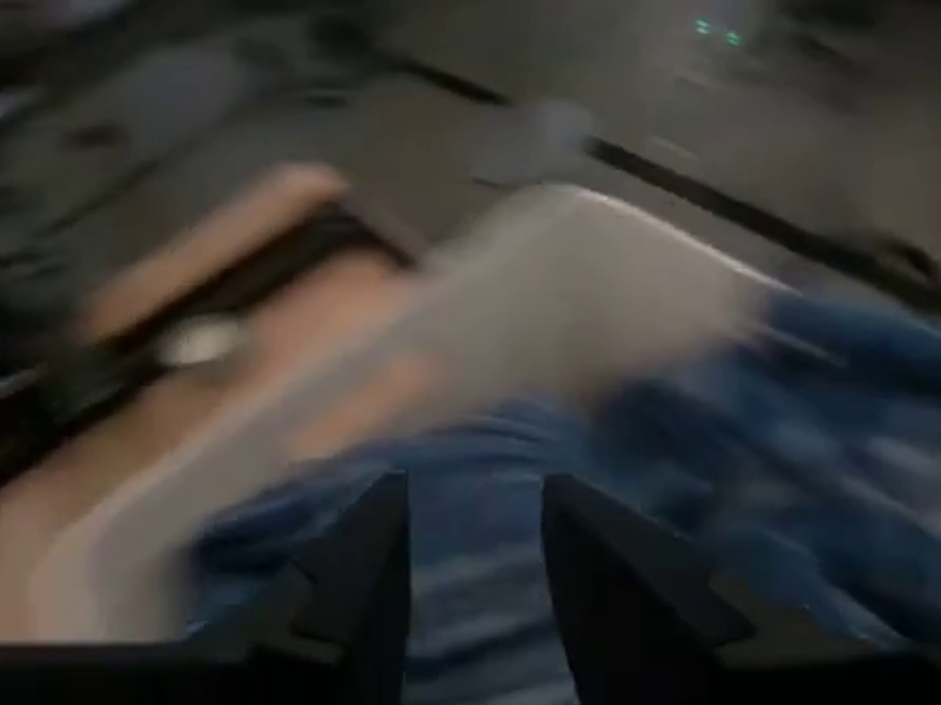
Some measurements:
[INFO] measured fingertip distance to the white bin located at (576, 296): 27.6 centimeters
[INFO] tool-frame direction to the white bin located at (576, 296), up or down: down
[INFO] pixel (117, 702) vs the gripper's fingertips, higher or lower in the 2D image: lower
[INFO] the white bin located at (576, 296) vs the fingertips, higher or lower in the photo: higher
